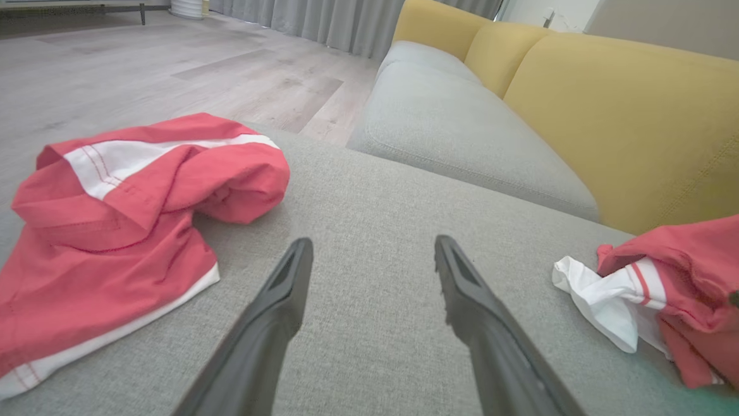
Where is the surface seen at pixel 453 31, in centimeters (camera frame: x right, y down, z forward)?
(67.6, -141.8, 250.9)

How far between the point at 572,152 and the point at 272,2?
358.4cm

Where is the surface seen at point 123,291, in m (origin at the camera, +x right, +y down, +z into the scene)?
(-0.139, 0.047, 0.169)

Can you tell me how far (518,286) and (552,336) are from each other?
1.92 inches

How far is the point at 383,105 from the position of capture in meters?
0.79

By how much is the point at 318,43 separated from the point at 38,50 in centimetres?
252.5

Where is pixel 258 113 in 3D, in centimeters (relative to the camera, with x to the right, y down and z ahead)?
(-50.6, -43.0, 142.1)

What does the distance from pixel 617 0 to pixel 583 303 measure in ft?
5.93

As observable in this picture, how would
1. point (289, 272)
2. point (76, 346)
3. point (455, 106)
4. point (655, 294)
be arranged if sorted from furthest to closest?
point (455, 106) > point (655, 294) > point (76, 346) > point (289, 272)

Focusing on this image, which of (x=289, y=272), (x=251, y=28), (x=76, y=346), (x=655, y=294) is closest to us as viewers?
(x=289, y=272)

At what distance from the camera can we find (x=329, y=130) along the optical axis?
1480 mm

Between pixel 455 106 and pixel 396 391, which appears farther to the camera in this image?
pixel 455 106

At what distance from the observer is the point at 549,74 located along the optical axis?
1.14 metres

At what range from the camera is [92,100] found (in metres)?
1.14

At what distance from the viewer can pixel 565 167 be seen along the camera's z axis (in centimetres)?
76.0

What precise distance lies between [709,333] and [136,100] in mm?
1633

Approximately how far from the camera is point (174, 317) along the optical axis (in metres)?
0.18

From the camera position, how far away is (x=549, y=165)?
69.6 cm

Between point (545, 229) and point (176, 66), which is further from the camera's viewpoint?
point (176, 66)

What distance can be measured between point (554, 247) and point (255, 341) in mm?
359

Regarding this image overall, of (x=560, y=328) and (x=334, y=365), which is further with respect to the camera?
(x=560, y=328)

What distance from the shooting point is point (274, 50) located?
8.480 ft

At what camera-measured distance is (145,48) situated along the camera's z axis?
5.792 feet
